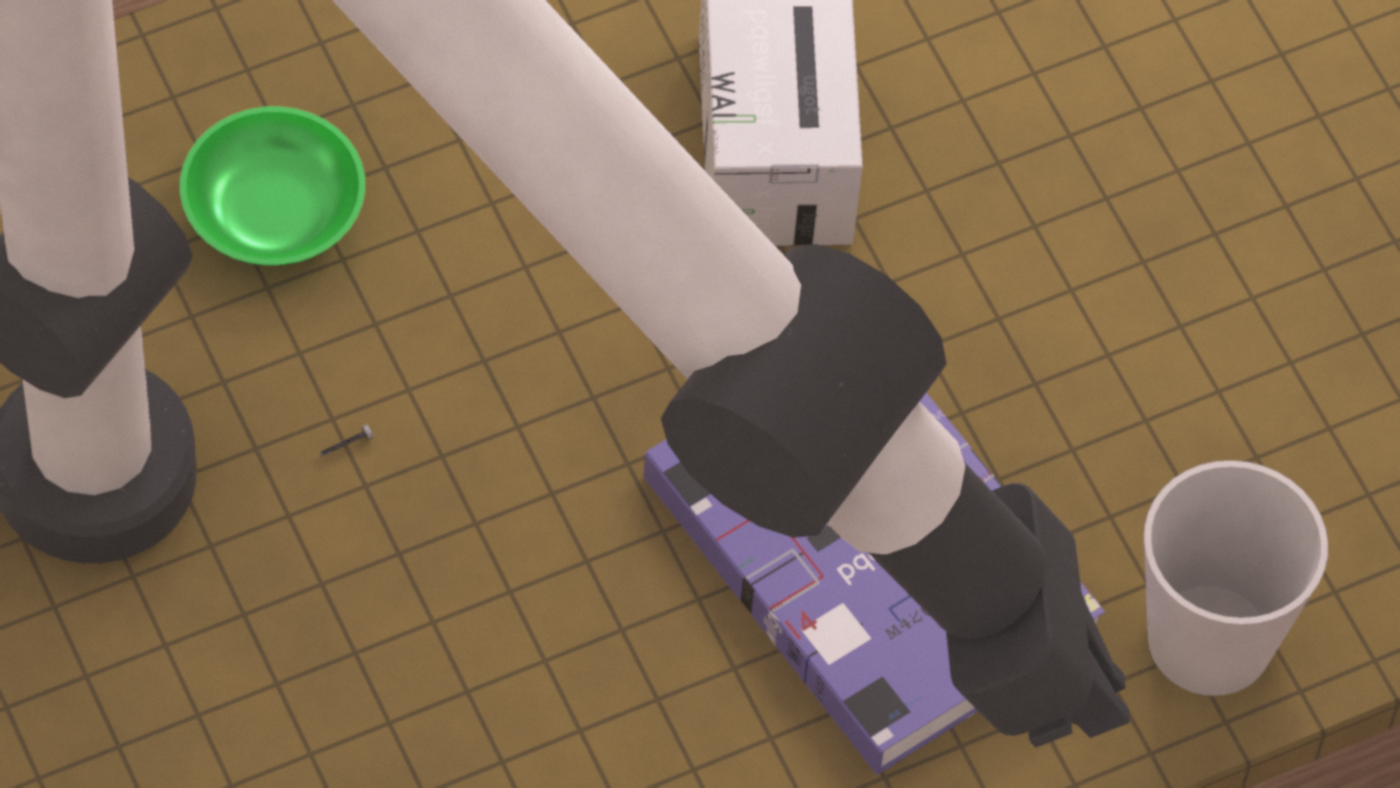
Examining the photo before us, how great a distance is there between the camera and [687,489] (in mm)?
2636

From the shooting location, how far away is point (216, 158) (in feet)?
8.952

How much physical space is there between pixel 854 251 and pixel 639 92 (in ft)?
0.449

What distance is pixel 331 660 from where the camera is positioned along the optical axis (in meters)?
2.612

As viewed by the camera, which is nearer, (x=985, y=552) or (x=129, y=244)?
(x=985, y=552)

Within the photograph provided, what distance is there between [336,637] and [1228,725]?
41.5 centimetres

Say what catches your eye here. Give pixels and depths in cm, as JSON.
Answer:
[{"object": "bolt", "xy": [343, 443], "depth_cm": 266.3}, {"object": "box", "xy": [783, 115], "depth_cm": 268.1}]

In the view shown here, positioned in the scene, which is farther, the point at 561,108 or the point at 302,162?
the point at 302,162

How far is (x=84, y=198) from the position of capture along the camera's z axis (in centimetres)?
238.5

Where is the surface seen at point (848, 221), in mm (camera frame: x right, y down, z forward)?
(71, -83, 2713)

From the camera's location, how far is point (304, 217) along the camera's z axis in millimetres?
2723

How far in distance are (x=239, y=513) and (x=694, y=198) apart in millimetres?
671

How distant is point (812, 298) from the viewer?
202.9cm

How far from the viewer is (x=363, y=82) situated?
9.076 feet

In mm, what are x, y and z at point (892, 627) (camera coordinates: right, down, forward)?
(89, 108, 2605)

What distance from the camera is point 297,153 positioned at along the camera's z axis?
2737 millimetres

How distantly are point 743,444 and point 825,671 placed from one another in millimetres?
586
